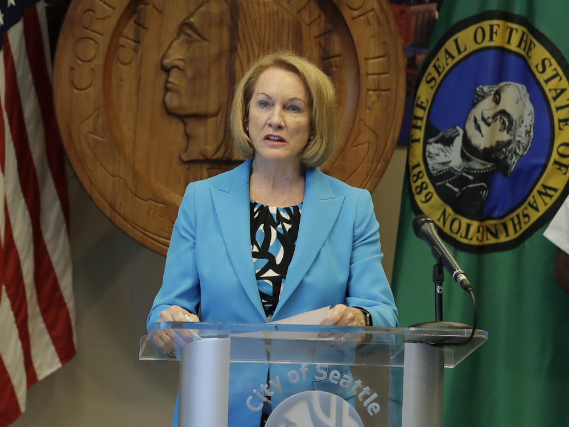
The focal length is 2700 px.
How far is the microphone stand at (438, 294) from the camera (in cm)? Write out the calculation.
Edge pixels: (438, 260), (438, 321)
True size parallel to the image plane ≈ 11.7 cm
Apparent size = 321 - 260 = 61 px
Distance from the camera = focal length · true size / apparent size = 2700 · 11.7 / 61 = 517.9 cm
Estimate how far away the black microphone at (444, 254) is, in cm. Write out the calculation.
Edge pixels: (416, 216), (467, 292)
True size parallel to the image plane ≈ 17.6 cm
Apparent size = √((467 - 416)² + (292 - 216)²) = 92 px
Distance from the camera = focal length · true size / apparent size = 2700 · 17.6 / 92 = 516.5 cm
